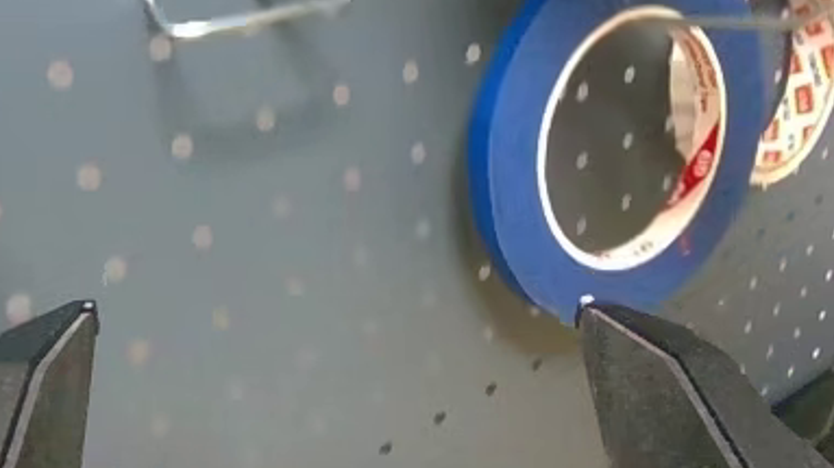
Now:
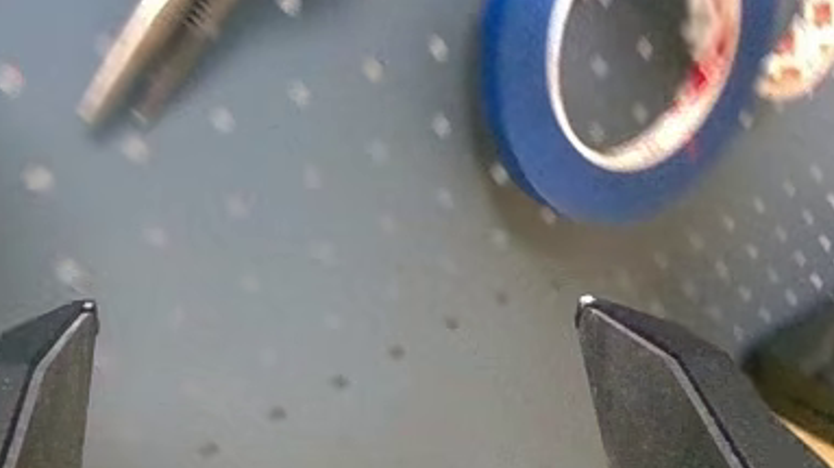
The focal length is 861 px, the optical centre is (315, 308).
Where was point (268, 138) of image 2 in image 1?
[250, 251]
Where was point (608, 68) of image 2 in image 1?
[594, 166]
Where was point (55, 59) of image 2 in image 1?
[33, 191]
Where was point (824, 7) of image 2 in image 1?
[805, 92]
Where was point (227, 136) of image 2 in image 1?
[208, 252]
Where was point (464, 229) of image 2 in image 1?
[451, 327]
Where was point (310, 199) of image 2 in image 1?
[293, 307]
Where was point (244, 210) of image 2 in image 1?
[227, 322]
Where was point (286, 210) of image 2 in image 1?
[269, 319]
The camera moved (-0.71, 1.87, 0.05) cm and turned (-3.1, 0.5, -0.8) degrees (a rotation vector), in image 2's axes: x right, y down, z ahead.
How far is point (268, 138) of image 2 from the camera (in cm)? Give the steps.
Match in image 1: (250, 251)
Lens distortion: small
With the camera's turn undone = (250, 251) rotated by (3.1, -0.5, 0.8) degrees = (243, 203)
Shift in y = 203 - 138 = 65 px
Pixels from centre = 203 - 308 = -105 px
Depth = (focal length * move down - pixels from centre * move ahead) / shift = (861 * 1.87 - (-105) * 0.05) / 65 = (1610.07 - (-5.25)) / 65 = 1615.32 / 65 = 24.9 cm
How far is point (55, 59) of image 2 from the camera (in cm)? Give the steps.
Match in image 1: (33, 191)
Lens distortion: small
With the camera's turn undone = (33, 191) rotated by (3.1, -0.5, 0.8) degrees = (24, 139)
Shift in y = 139 - 59 = 80 px
Pixels from centre = 139 - 308 = -169 px
Depth = (focal length * move down - pixels from centre * move ahead) / shift = (861 * 1.87 - (-169) * 0.05) / 80 = (1610.07 - (-8.45)) / 80 = 1618.52 / 80 = 20.2 cm
